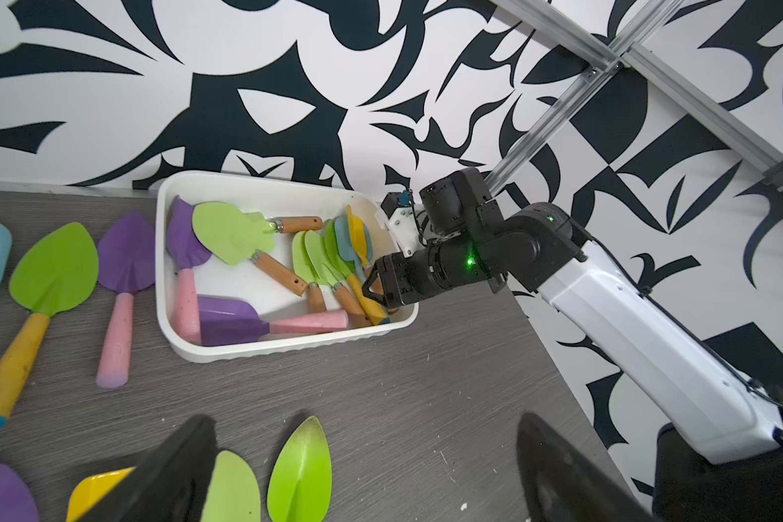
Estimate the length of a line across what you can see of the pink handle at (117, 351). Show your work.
True size ~ 10.1 cm
Edges: (109, 388), (131, 294)
Apparent size = sqrt((131 - 109)**2 + (388 - 294)**2) = 97 px
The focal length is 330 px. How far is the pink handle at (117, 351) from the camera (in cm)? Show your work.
Depth = focal length * true size / apparent size = 330 * 10.1 / 97 = 34.4 cm
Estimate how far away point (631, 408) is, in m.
0.659
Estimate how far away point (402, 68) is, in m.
0.534
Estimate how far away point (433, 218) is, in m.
0.384
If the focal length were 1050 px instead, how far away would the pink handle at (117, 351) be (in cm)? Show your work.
Depth = focal length * true size / apparent size = 1050 * 10.1 / 97 = 109.3 cm
